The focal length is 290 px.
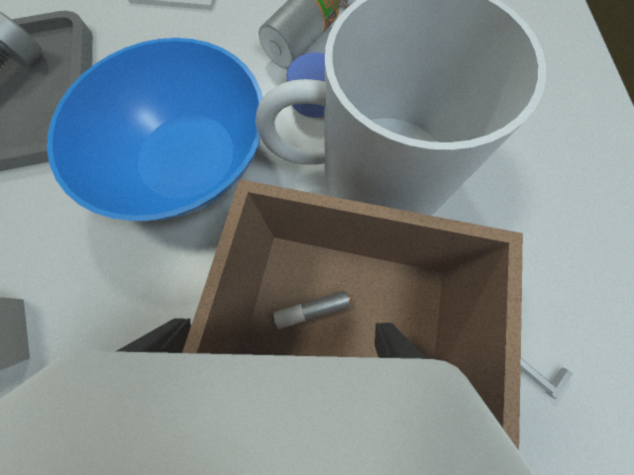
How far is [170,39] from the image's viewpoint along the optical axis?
0.623 feet

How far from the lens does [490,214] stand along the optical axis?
0.193m

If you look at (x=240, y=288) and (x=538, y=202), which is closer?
(x=240, y=288)

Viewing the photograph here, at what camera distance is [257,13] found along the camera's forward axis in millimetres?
253

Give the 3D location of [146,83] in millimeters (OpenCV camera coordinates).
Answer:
(-120, -108, 203)

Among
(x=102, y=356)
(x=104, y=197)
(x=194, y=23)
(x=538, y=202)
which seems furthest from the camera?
(x=194, y=23)

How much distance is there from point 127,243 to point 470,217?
0.755ft

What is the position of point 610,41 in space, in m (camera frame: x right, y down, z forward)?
(1.405, -0.940, 1.382)

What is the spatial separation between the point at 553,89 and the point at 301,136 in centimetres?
19.7

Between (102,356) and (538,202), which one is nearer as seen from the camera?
(102,356)

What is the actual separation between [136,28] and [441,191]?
291mm

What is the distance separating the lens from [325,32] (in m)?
0.244

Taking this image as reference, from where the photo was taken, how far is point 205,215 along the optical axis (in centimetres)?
19.8

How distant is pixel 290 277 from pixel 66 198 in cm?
17.1

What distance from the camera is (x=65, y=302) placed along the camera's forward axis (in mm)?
183

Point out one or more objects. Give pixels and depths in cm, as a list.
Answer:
- battery (311, 309): 16.5 cm
- tray (40, 85): 23.1 cm
- mug (415, 95): 18.8 cm
- bin (382, 279): 17.9 cm
- bowl (156, 130): 21.4 cm
- hex key (545, 383): 15.9 cm

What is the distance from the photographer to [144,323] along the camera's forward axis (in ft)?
0.584

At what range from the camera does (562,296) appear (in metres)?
0.177
